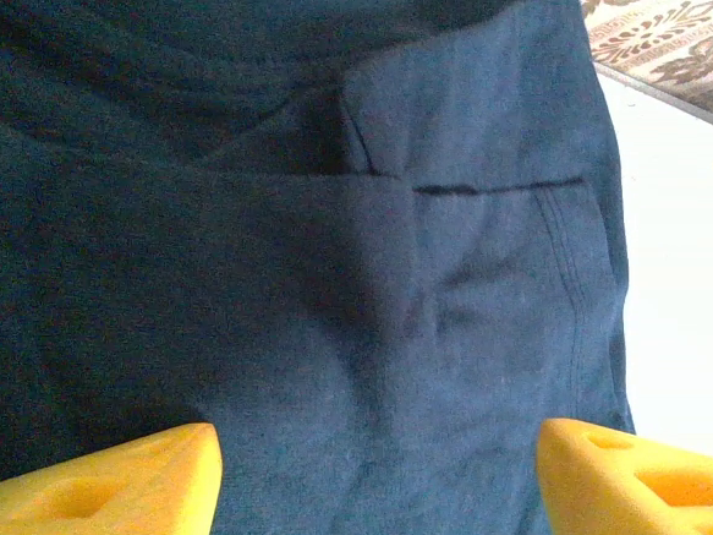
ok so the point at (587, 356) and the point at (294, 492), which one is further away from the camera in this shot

point at (587, 356)

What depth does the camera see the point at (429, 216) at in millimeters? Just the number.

141

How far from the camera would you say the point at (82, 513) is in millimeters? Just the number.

73

